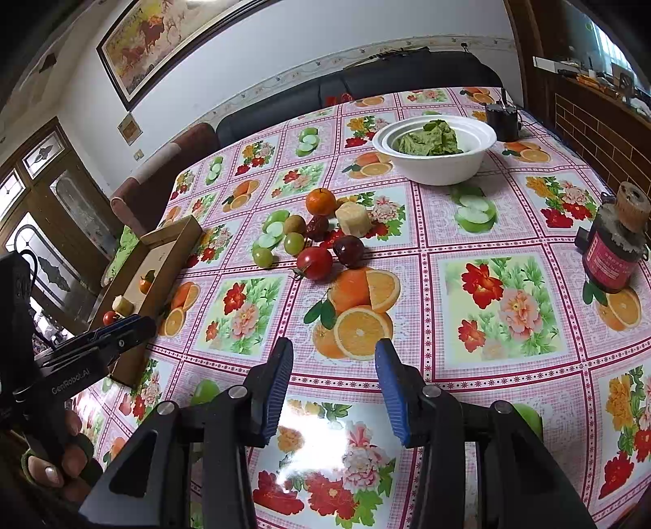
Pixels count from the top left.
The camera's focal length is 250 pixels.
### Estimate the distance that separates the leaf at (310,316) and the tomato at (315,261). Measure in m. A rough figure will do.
0.05 m

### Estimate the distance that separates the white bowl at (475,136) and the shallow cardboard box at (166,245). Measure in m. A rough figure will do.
0.57 m

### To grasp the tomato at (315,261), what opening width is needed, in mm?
33 mm

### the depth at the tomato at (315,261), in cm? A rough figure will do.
23 cm

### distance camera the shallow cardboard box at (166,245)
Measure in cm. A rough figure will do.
44 cm

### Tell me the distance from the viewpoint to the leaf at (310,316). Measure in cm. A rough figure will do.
22 cm

